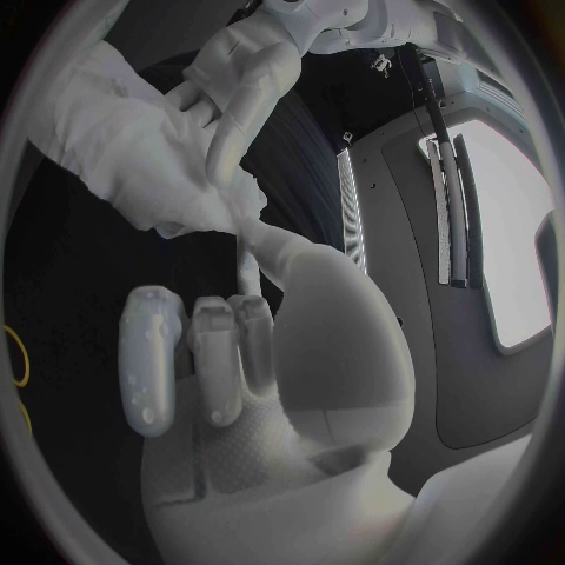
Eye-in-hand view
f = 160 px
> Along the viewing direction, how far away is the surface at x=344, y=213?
~1.88 metres.
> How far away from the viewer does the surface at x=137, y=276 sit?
~0.36 metres.
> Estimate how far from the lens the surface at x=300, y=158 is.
~1.32 metres.
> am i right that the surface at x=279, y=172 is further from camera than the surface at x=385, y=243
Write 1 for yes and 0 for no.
0
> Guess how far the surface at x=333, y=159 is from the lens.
~2.18 metres.
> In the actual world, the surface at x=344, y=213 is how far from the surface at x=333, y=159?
~0.93 metres.
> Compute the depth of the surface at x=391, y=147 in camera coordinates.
~1.52 metres.
